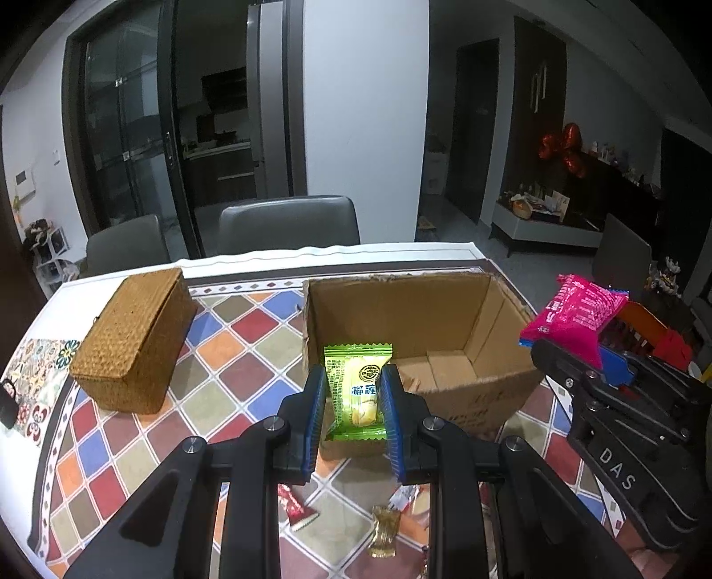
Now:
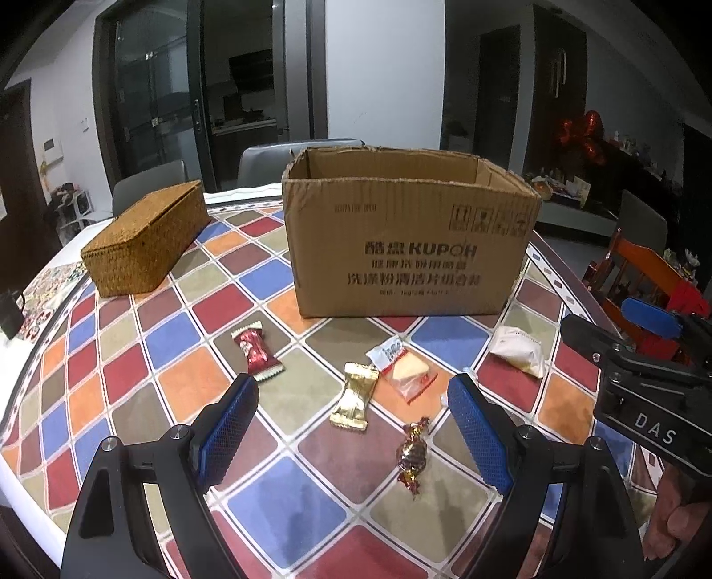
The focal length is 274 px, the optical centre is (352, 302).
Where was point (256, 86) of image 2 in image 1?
[230, 105]
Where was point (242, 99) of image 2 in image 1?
[215, 119]
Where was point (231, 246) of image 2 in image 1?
[228, 355]
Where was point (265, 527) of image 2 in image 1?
out of view
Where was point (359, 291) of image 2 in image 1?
[378, 446]
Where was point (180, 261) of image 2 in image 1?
[176, 371]
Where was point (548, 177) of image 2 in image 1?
[527, 194]
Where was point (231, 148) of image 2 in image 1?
[206, 169]
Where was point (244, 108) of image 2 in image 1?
[217, 131]
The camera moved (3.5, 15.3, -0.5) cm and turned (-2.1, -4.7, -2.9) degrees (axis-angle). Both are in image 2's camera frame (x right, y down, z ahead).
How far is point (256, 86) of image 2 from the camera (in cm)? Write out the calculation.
Match in image 1: (230, 105)
Lens distortion: too large to triangulate
Depth ≈ 255.0 cm
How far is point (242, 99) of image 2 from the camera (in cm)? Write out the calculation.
Match in image 1: (215, 119)
Lens distortion: too large to triangulate
Depth ≈ 266.7 cm
